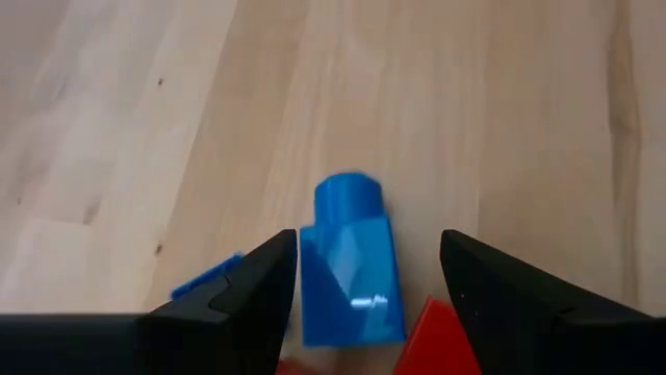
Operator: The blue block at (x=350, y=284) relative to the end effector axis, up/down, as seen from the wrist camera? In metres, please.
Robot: 0.010m down
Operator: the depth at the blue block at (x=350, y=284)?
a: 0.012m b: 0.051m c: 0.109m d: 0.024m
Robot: c
